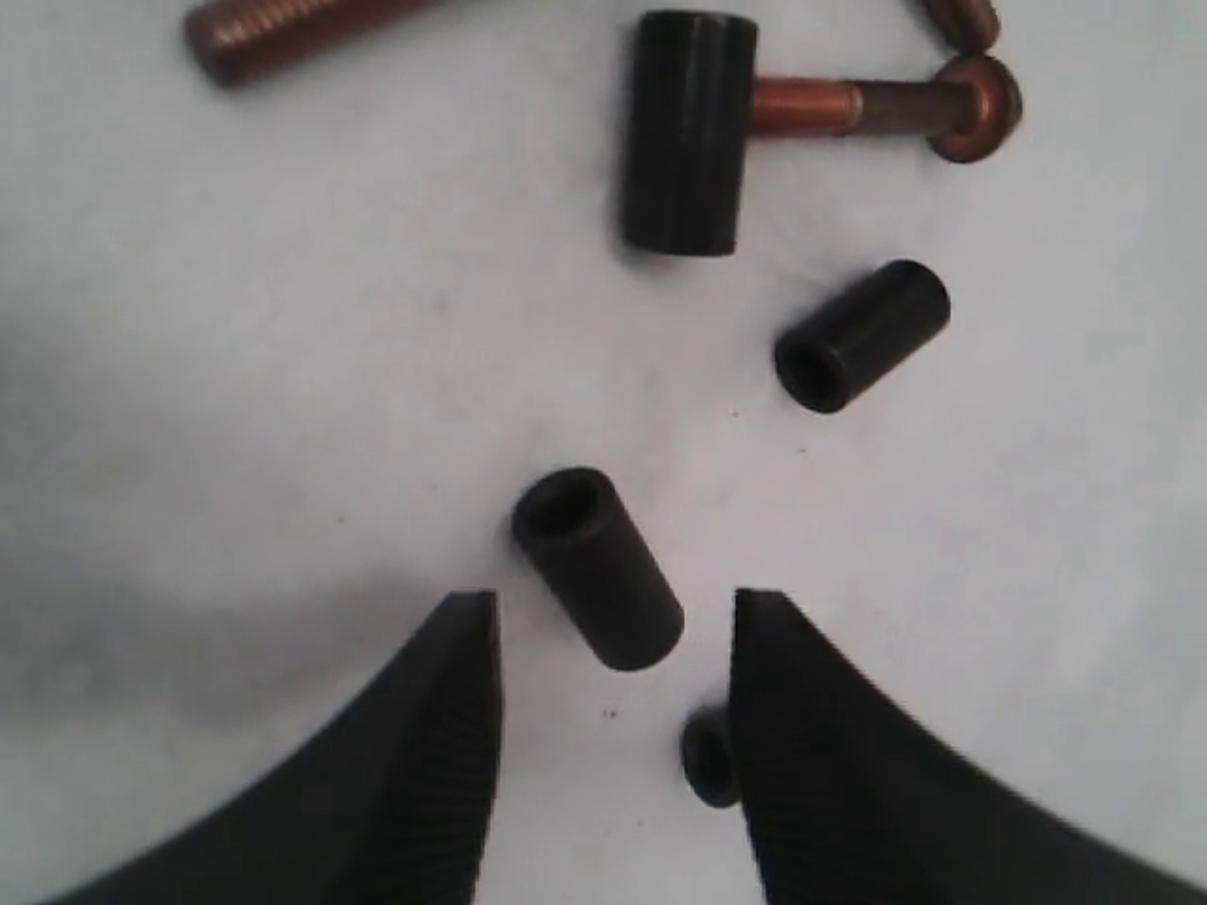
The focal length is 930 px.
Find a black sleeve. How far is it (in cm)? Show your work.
Position in the image: (598, 568)
Edges: (558, 600), (644, 539)
Span in pixels = sqrt((644 - 558)^2 + (600 - 539)^2) = 105 px
Actual span ≈ 1.8 cm
Distance = focal length * actual span / span in pixels = 930 * 1.8 / 105 = 15.9 cm
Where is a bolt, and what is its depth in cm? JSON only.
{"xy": [889, 104], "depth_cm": 17.0}
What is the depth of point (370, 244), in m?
0.126
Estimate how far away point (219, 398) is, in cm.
11.8
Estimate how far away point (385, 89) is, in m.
0.122
